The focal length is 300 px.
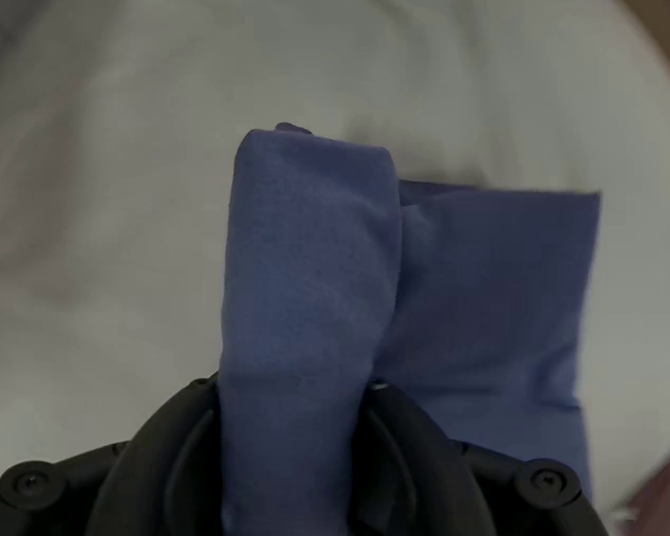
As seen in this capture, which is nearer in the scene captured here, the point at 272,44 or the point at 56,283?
the point at 56,283

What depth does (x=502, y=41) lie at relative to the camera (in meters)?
0.20

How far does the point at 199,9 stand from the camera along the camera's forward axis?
19.3 centimetres

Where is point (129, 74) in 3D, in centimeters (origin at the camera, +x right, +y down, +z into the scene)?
(-17.2, -16.7, 18.0)

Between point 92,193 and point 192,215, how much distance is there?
0.09 meters

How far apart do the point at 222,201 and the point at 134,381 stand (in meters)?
0.13

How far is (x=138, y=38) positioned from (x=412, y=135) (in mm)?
269

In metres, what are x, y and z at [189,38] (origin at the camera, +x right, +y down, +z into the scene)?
(-0.119, -0.199, 0.187)

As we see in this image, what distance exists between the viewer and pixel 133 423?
0.15 meters

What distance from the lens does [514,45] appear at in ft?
0.68

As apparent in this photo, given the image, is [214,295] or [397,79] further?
[397,79]

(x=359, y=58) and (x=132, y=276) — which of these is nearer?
(x=132, y=276)

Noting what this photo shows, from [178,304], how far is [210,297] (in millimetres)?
21

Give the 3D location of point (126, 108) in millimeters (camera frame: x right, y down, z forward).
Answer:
(-162, -126, 175)

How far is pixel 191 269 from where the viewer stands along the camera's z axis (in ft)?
0.54

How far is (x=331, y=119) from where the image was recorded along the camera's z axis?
180 mm

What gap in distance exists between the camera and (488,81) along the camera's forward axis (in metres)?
0.19

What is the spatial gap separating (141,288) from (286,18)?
24.3 centimetres

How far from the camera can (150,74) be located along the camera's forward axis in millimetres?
180

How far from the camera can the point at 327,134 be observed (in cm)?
17.8

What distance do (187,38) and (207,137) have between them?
0.388ft
